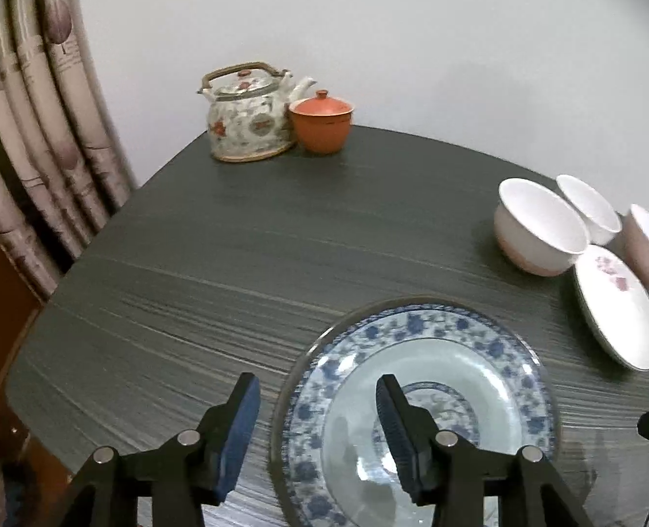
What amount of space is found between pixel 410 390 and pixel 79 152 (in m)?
0.829

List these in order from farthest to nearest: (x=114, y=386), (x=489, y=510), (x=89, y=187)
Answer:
(x=89, y=187)
(x=114, y=386)
(x=489, y=510)

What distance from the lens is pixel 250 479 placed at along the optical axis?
0.143 metres

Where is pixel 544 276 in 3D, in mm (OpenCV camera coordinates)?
(232, 7, 254)

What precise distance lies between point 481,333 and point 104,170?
0.848 metres

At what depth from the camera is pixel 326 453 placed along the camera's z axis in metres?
0.146

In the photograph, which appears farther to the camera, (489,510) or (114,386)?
(114,386)

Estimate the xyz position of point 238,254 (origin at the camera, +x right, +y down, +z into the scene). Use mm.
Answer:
(-79, -9, 270)

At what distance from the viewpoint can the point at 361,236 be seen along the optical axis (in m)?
0.285

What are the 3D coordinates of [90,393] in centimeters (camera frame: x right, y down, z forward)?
(-19.0, 9.9, 17.1)

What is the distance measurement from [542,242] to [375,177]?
0.703 ft

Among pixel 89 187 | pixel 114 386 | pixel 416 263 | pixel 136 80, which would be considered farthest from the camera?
pixel 89 187

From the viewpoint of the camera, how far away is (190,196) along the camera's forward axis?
0.342 m

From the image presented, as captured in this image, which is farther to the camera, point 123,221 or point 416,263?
point 123,221

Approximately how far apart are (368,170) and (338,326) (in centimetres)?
24.8

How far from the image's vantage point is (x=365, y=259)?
10.45 inches

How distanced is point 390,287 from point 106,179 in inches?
30.29

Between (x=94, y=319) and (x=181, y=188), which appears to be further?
(x=181, y=188)

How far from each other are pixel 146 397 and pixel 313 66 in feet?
1.636

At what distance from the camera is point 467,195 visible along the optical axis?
341 mm

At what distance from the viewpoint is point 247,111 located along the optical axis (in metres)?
0.342

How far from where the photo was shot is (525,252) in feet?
0.742

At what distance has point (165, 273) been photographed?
256 mm
